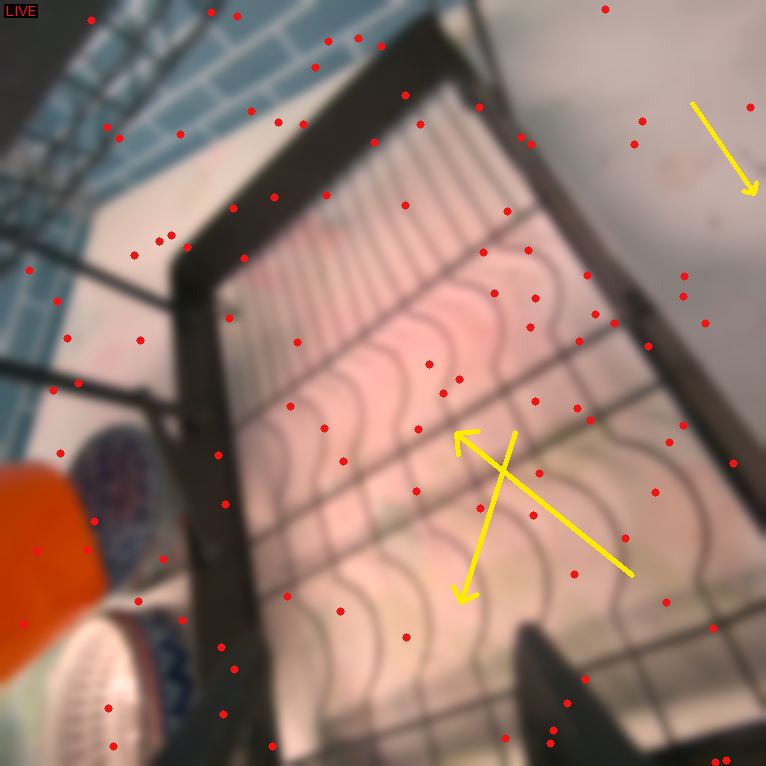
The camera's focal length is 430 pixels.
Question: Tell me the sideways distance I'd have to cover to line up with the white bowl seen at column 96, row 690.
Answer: 19.6cm to the left

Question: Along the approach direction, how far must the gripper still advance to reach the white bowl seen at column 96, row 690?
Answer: 12.0cm

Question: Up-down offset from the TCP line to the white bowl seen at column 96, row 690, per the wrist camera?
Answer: 20.9cm down

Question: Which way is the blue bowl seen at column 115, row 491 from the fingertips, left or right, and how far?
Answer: 18.6cm to the left

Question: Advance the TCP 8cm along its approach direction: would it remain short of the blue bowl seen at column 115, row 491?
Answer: yep

